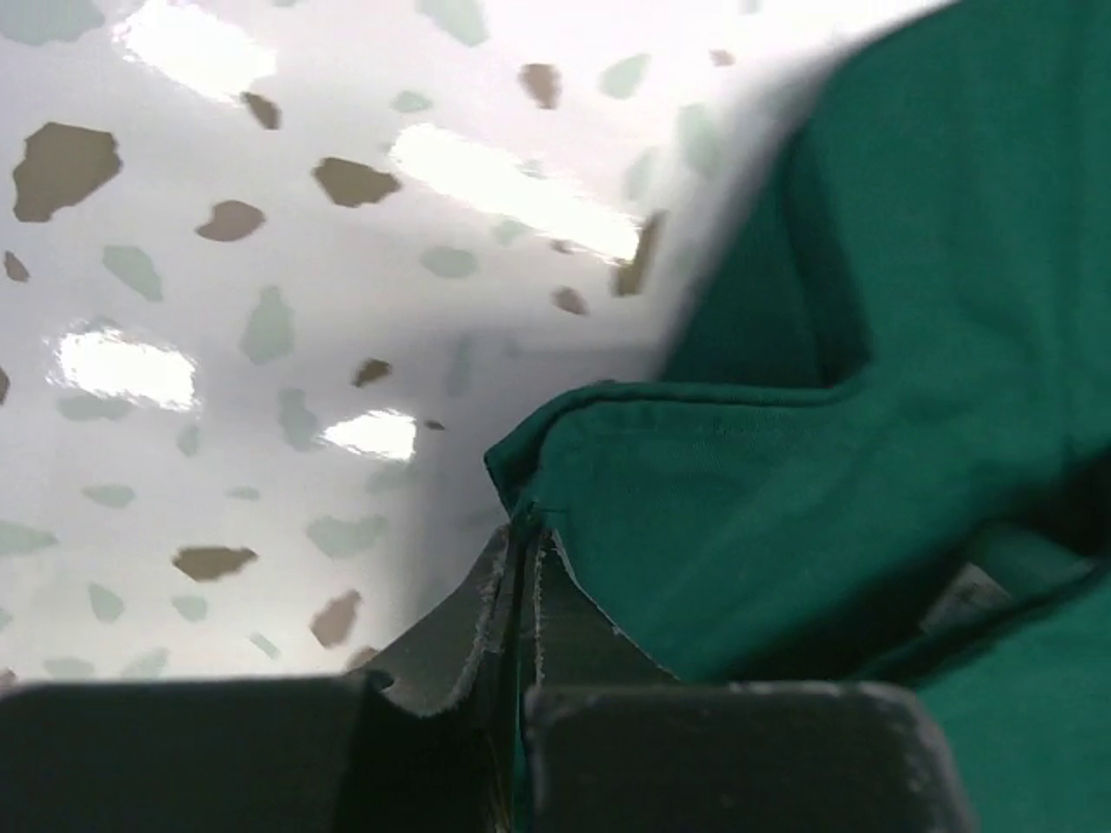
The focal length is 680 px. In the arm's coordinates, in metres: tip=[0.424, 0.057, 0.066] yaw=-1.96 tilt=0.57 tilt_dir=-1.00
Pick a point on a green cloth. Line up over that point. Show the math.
Green cloth: at (880, 391)
Going straight down, the gripper lands at: (482, 457)
Offset right in the picture: about 0.146 m
Offset up in the picture: about 0.000 m
Picture right, in the arm's axes = (cos(yaw), sin(yaw)) = (cos(-1.96), sin(-1.96)) = (-0.379, -0.925)
Picture up, in the arm's axes = (-sin(yaw), cos(yaw)) = (0.925, -0.379)
Move = offset right * picture right + offset up * picture up = 0.146 * (-0.379, -0.925) + 0.000 * (0.925, -0.379) = (-0.055, -0.135) m
New position = tip + move = (0.424, 0.057) + (-0.055, -0.135) = (0.369, -0.078) m
Length of the move = sqrt((-0.055)^2 + (-0.135)^2) = 0.146 m
Lined up before moving (within 0.02 m)? 0.146 >= 0.02, so no
